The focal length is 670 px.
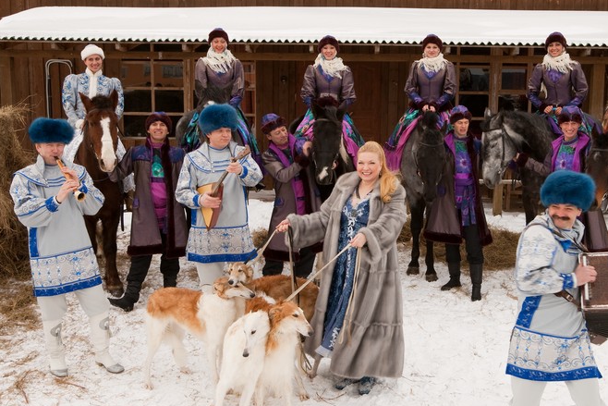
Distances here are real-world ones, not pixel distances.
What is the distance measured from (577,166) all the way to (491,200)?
5.65 metres

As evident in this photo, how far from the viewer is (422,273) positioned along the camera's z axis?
7.69m

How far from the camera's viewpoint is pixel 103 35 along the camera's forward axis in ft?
33.5

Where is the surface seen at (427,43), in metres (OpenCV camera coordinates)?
(1.39, -1.79, 7.49)

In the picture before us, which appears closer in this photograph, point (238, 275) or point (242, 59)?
point (238, 275)

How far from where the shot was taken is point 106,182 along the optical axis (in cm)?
672

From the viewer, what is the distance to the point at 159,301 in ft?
16.1

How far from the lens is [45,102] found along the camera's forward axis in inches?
497

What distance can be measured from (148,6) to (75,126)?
6.25 m

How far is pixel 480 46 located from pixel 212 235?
23.1 ft

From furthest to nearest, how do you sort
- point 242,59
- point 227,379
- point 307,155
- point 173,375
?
point 242,59 > point 307,155 > point 173,375 > point 227,379

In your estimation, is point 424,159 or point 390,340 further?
point 424,159

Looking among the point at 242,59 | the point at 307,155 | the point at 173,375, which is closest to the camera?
the point at 173,375

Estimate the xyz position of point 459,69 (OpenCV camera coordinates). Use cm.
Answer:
(284, -243, 1208)

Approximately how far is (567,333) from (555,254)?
0.43 metres

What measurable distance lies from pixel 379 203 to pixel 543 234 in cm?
128

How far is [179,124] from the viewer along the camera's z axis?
23.6 ft

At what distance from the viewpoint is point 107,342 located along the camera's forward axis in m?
5.26

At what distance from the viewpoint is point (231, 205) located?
18.0ft

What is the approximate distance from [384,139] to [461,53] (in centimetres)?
212

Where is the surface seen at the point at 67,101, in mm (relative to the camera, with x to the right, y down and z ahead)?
(-2577, -1112, 7496)

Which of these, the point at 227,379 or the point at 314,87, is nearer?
the point at 227,379

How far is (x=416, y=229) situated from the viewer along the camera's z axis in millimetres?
7667
